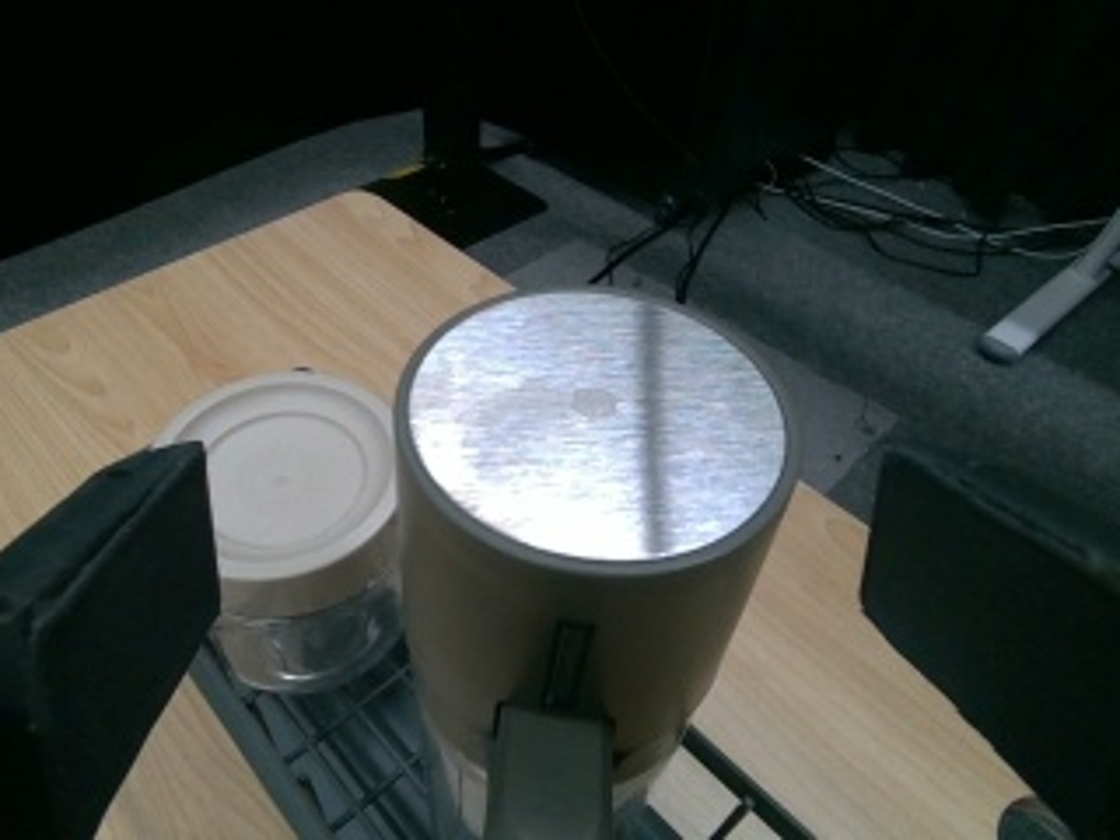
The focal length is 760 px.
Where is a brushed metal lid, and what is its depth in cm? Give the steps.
Position in the image: (596, 428)
Endpoints: (407, 425), (785, 425)
Apparent size = 785 - 407 = 378 px
Real size ≈ 5.1 cm
Depth = focal length · real size / apparent size = 760 · 5.1 / 378 = 10.3 cm
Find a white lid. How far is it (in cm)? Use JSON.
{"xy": [292, 428], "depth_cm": 23.9}
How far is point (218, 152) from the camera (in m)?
1.492
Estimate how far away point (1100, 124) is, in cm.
154.3
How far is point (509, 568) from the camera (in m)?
0.091
